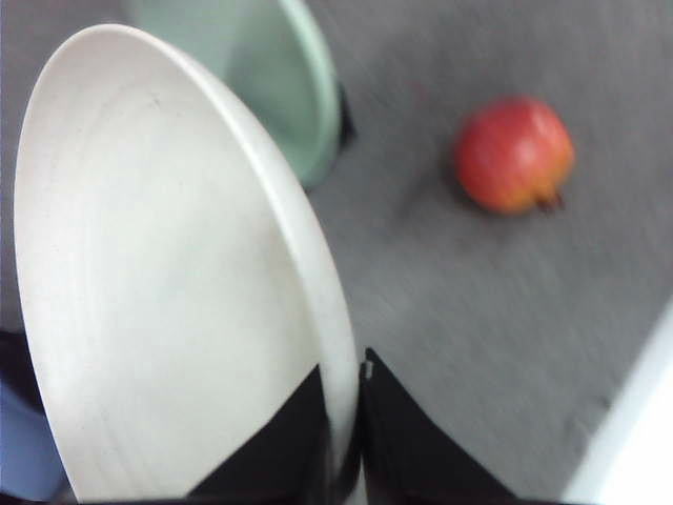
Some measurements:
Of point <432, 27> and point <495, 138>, point <432, 27> is lower.
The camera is 14.5 inches above the tabletop.
